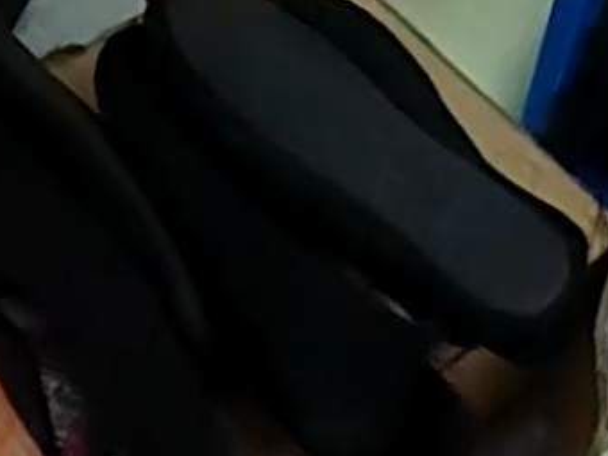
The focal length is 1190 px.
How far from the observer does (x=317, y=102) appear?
0.611 meters

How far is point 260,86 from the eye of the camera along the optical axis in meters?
0.615

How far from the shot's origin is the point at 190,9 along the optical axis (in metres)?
0.632

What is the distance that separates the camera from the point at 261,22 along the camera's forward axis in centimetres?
63.2

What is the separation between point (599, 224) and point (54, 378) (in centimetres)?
32.7

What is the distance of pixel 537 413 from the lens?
2.847 ft

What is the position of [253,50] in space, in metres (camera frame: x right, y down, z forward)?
(-0.027, -0.092, 0.624)

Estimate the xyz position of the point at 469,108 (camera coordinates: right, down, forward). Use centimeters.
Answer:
(10.1, -7.3, 72.8)

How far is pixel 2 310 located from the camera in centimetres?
58.7

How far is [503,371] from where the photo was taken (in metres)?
0.866

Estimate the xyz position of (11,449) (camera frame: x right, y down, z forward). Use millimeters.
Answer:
(-151, 114, 610)

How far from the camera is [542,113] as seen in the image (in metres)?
0.956

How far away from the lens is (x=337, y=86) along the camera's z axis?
0.616 meters
